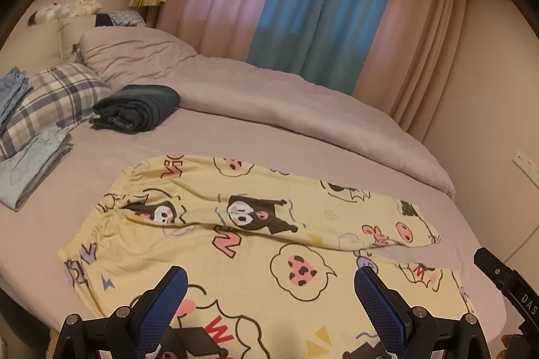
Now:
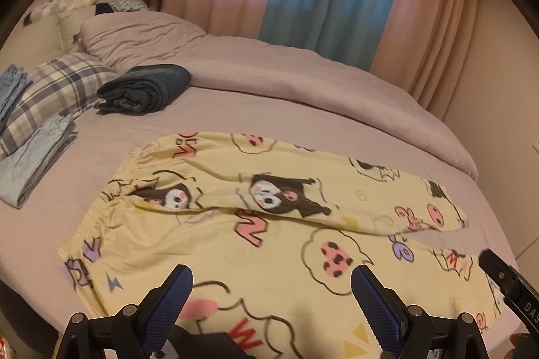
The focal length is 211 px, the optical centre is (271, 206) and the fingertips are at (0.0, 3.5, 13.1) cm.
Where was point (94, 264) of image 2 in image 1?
[91, 266]
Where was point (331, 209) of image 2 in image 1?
[298, 227]
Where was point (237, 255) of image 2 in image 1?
[214, 264]
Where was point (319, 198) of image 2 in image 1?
[288, 217]
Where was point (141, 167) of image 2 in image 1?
[133, 184]
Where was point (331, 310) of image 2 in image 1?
[295, 314]
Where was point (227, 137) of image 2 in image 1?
[210, 160]
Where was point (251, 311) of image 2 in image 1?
[225, 311]
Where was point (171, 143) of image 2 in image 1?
[160, 164]
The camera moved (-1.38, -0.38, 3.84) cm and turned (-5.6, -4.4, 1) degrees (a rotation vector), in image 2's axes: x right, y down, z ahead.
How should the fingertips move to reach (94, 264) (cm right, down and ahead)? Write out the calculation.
Match in image 1: (91, 266)
Lens distortion: too large to triangulate
Estimated depth: about 15.0 cm
Right of the camera: about -17.7 cm
Down from the camera: about 5.8 cm
Offset = (right, down, depth) - fingertips = (-17.7, 5.8, 15.0) - (0.0, 3.5, 13.1) = (-17.7, 2.3, 1.9) cm
Between the fingers? no
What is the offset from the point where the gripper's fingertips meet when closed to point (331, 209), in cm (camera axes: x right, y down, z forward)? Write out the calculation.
Match in image 1: (298, 227)
Lens distortion: too large to triangulate
Estimated depth: about 25.6 cm
Right of the camera: about 7.5 cm
Down from the camera: about 0.4 cm
Offset = (right, down, depth) - fingertips = (7.5, 0.4, 25.6) - (0.0, 3.5, 13.1) = (7.5, -3.1, 12.5) cm
Between the fingers? no
